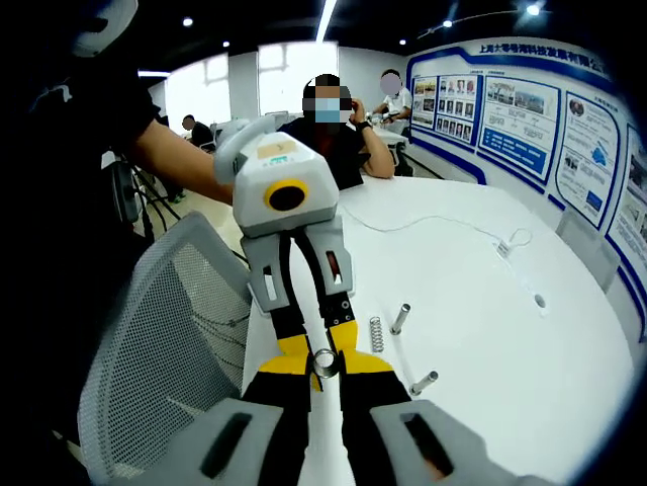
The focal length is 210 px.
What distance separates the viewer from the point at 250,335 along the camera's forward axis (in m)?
0.277

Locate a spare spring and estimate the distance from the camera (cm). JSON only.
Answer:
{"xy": [374, 335], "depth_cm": 27.6}

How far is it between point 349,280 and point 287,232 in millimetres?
63

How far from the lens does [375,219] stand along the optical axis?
53.6cm

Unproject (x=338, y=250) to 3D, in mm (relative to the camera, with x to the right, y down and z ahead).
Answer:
(9, 0, 164)

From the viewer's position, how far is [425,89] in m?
2.795

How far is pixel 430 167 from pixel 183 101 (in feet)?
17.447

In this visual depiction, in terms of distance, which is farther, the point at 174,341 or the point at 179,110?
the point at 179,110

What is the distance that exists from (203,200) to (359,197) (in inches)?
111.11

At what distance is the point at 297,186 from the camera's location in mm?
122

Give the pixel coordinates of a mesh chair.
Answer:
[173,335]

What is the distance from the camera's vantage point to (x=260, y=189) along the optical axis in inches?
4.63

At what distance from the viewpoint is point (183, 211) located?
244.4 cm

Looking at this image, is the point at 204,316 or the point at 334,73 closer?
the point at 204,316

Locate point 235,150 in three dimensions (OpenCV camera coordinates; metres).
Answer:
(-0.060, -0.066, 0.120)

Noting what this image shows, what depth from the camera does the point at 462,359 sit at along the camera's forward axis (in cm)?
23.2

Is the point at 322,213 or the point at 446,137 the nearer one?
the point at 322,213

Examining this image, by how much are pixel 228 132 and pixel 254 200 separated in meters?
0.057

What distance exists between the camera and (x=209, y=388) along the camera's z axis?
216mm
